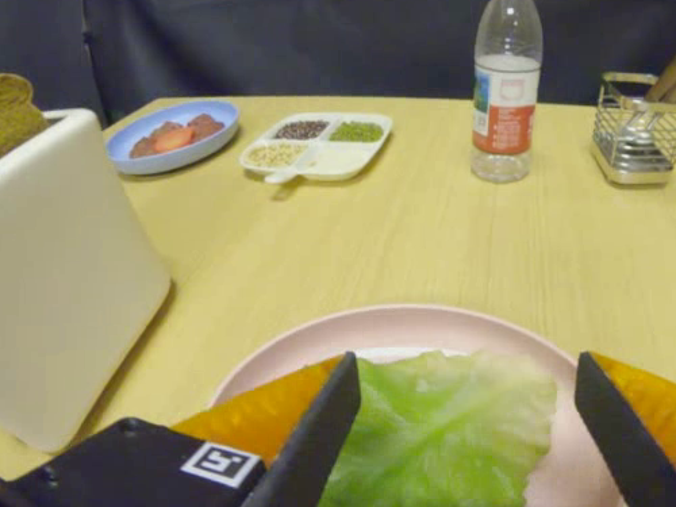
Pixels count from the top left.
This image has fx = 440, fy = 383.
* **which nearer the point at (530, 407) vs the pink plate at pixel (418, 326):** the point at (530, 407)
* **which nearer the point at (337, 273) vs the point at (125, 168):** the point at (337, 273)
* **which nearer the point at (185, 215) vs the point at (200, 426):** the point at (200, 426)
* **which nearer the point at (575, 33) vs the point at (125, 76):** the point at (575, 33)
